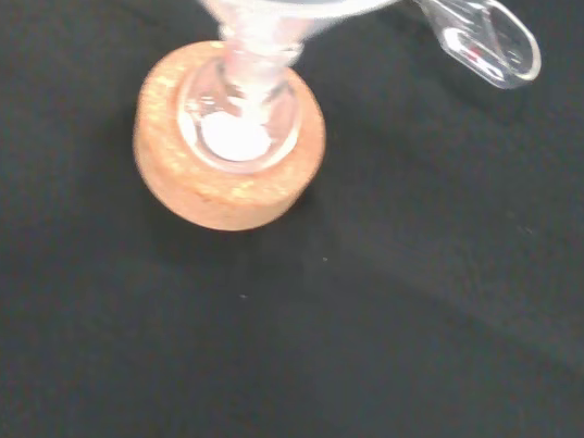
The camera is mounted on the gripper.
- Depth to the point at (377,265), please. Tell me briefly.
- 30.8 centimeters, roughly.
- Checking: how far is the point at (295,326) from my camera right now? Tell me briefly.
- Around 28.4 centimeters.
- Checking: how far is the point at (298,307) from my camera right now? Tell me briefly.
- 28.8 centimeters from the camera.
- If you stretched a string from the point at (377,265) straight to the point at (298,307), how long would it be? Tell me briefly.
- About 4.5 centimeters, straight-line.
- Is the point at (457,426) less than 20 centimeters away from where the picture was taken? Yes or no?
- No
